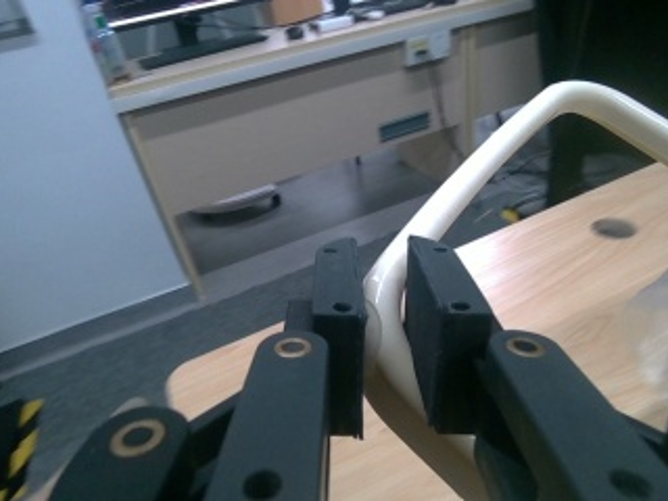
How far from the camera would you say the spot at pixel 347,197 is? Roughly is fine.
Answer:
Around 7 ft
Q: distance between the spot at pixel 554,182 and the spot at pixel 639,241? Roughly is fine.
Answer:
Around 4 ft
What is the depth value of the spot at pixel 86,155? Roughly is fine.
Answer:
Around 4 ft
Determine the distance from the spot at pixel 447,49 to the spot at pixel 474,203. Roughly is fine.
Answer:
Around 2 ft
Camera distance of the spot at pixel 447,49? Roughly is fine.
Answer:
Around 5 ft
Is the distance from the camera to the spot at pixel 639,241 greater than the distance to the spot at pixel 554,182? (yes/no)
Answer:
No
